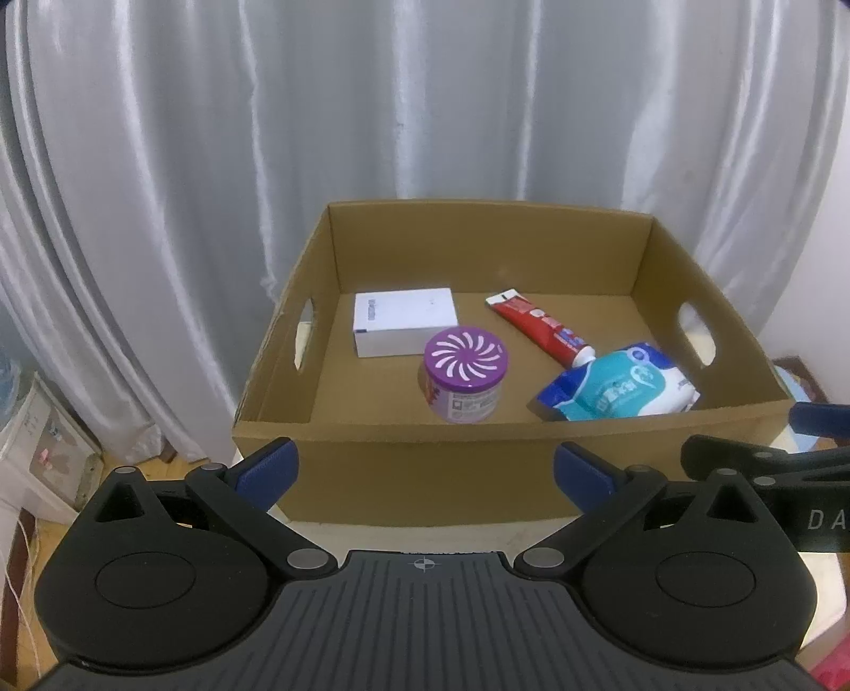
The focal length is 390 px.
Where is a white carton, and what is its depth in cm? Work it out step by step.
Location: (404, 322)
Opposite edges: (352, 326), (457, 320)
Apparent size = sqrt((457 - 352)**2 + (326 - 320)**2) = 105 px
True size ~ 8.9 cm
Distance = focal length * true size / apparent size = 390 * 8.9 / 105 = 33.1 cm
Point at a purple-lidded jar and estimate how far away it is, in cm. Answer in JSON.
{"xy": [466, 380], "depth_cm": 26.0}
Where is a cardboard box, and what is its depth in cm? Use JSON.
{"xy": [425, 463], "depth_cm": 19.5}
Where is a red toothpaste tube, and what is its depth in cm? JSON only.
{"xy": [540, 327], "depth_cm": 34.8}
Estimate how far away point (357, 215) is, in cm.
36.0
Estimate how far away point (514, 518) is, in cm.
24.5
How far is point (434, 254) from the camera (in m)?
0.388
